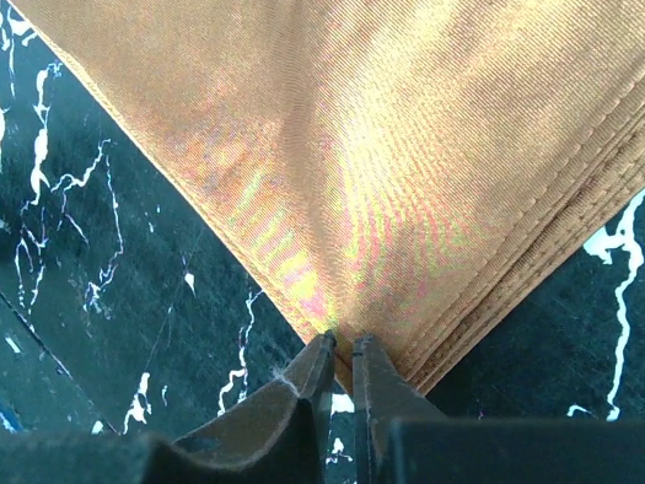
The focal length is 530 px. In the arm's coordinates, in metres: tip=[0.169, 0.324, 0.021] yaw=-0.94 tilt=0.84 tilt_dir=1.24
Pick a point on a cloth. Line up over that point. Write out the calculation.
Cloth: pixel (404, 130)
Going straight down, the gripper lands at: (347, 342)
Offset right in the picture ~ 0.018 m
Offset up in the picture ~ 0.059 m
Picture right, in the arm's axes = (cos(yaw), sin(yaw)) = (cos(-0.94), sin(-0.94)) = (0.590, -0.808)
Picture up, in the arm's axes = (-sin(yaw), cos(yaw)) = (0.808, 0.590)
Move = offset right * picture right + offset up * picture up = 0.018 * (0.590, -0.808) + 0.059 * (0.808, 0.590) = (0.058, 0.020) m
Goal = tip + move = (0.169, 0.324) + (0.058, 0.020) = (0.227, 0.344) m
Distance to move = sqrt(0.058**2 + 0.020**2) = 0.061 m
Lined up already (within 0.02 m)? 0.061 >= 0.02, so no
